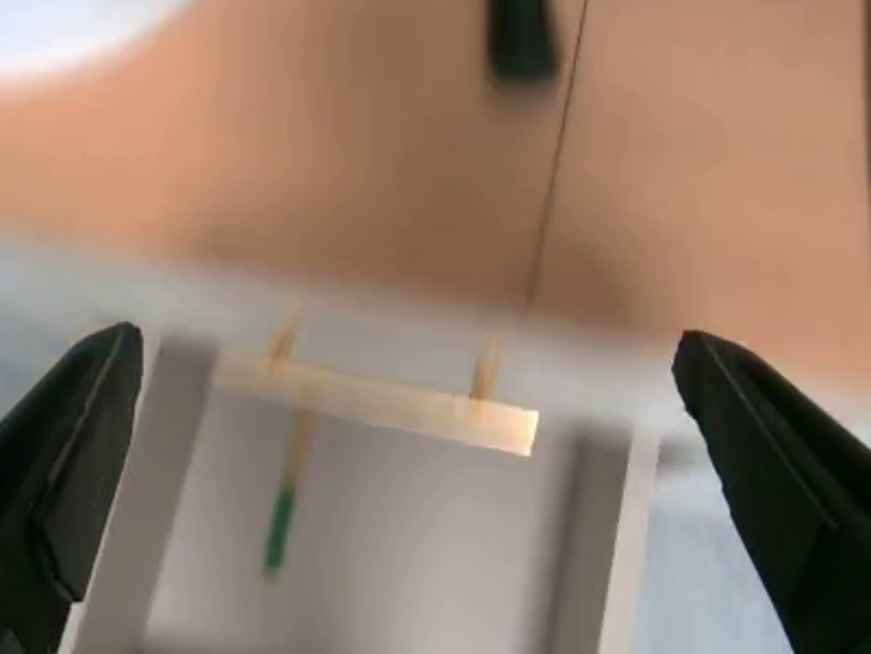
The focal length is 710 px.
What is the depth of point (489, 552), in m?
0.530
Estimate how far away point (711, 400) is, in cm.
11.0
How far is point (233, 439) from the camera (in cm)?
55.8
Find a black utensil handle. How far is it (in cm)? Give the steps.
Location: (522, 48)
Edge pixels: (490, 30), (551, 28)
Apparent size = √((551 - 490)² + (30 - 28)²) = 61 px
Actual size ≈ 1.5 cm
Distance = focal length · actual size / apparent size = 710 · 1.5 / 61 = 17.5 cm
